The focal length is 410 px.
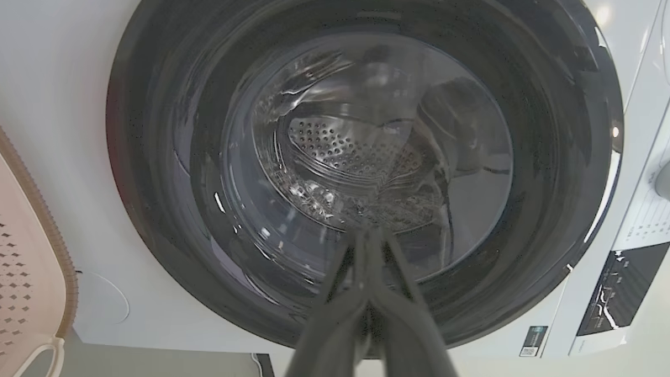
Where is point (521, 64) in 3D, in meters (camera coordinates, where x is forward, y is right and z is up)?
(0.312, 0.148, 0.099)

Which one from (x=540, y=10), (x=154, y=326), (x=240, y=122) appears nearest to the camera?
(x=540, y=10)

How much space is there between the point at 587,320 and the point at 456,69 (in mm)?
381

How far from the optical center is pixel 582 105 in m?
0.308

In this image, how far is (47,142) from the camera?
16.73 inches

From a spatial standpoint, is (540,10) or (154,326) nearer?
(540,10)

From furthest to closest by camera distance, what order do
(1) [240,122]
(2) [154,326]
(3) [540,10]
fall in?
1. (2) [154,326]
2. (1) [240,122]
3. (3) [540,10]

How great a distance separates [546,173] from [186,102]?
0.328m

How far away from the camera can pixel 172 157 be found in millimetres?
391

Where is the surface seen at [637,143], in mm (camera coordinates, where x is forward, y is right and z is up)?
(347, 276, 41)

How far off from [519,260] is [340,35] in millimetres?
285

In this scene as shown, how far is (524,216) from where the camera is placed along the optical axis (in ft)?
1.284

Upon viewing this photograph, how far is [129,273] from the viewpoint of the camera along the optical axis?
0.519 meters

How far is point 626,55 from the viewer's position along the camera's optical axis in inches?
12.21

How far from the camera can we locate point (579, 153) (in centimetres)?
33.0

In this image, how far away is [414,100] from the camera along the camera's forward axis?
38.0 centimetres

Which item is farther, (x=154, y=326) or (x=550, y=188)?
(x=154, y=326)

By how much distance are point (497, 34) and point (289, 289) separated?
1.105 feet

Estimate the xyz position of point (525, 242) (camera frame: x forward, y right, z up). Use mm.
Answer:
(401, 193, -55)

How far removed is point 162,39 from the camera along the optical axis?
1.084ft

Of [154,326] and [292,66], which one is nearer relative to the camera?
[292,66]

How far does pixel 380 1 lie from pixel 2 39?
332 mm

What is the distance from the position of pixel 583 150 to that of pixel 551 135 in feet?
0.096
